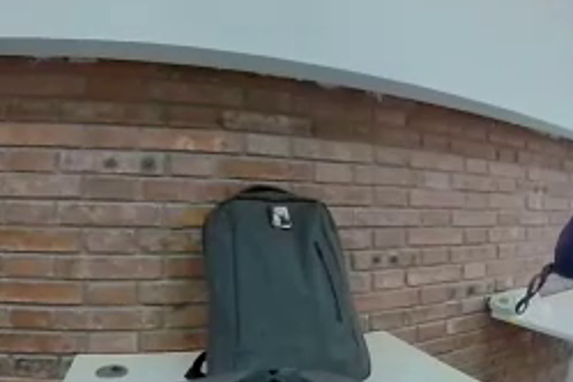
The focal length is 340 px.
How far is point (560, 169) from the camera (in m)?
1.184
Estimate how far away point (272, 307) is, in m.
0.563
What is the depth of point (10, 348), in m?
0.652
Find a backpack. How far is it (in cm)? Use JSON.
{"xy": [279, 291], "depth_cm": 58.1}
